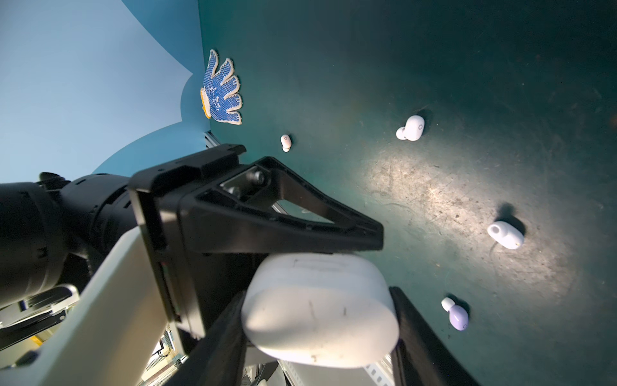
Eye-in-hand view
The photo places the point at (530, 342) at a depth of 18.4 cm.
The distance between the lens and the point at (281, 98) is 35.3 cm.
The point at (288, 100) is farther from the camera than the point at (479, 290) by 13.7 cm.
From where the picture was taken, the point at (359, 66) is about 23.6 cm away.
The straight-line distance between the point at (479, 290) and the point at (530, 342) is 4.7 cm.
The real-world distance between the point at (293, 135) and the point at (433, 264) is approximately 25.1 cm.
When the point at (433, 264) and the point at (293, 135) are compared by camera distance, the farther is the point at (293, 135).
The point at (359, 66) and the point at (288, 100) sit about 13.6 cm from each other.
